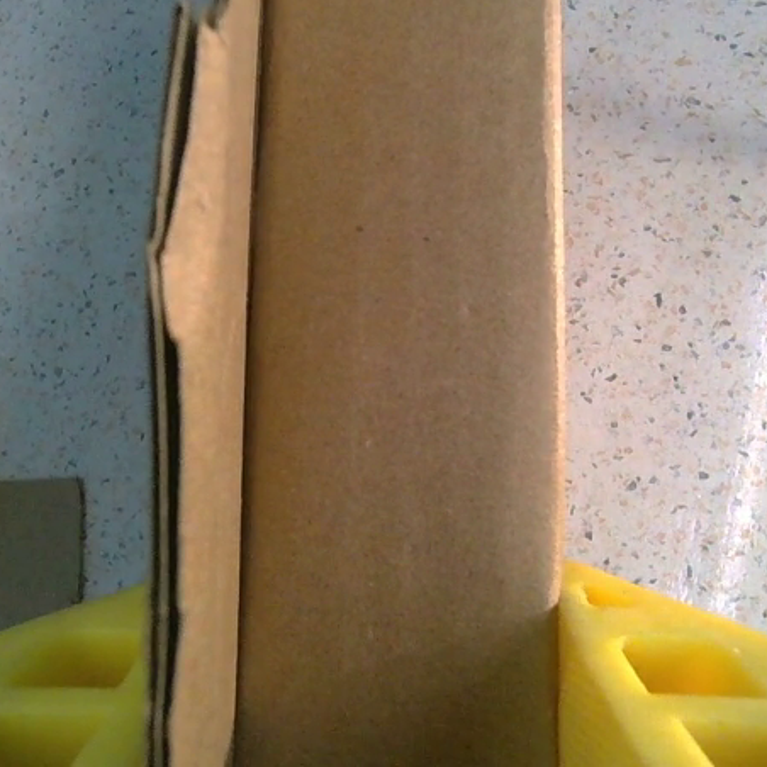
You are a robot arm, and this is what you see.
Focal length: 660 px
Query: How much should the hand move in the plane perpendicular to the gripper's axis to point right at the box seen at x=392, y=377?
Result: Slide 0.001 meters to the right and 0.037 meters up.
